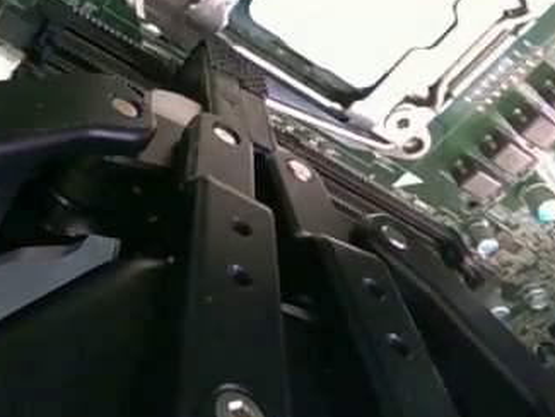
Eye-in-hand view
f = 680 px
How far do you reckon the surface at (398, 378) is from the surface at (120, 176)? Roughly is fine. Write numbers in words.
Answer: Five centimetres.
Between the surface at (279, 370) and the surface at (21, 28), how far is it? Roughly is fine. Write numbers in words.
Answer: Nine centimetres.
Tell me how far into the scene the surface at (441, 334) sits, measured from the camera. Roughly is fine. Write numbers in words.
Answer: Eleven centimetres.
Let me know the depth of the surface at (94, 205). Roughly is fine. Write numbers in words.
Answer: Eleven centimetres.
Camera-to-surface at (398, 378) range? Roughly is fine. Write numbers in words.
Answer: Nine centimetres.
